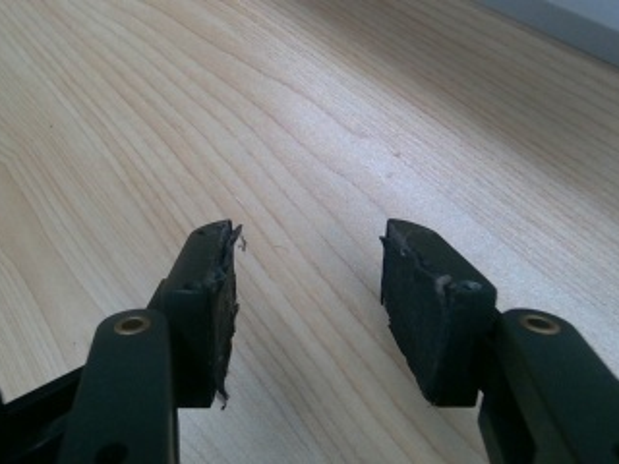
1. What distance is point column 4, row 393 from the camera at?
Approximately 158 millimetres
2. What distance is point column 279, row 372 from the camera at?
Approximately 135 millimetres
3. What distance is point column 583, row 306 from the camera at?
Approximately 122 millimetres
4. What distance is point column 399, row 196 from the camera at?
Approximately 142 millimetres
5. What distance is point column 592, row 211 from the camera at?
Approximately 128 millimetres
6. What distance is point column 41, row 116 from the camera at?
Approximately 195 millimetres
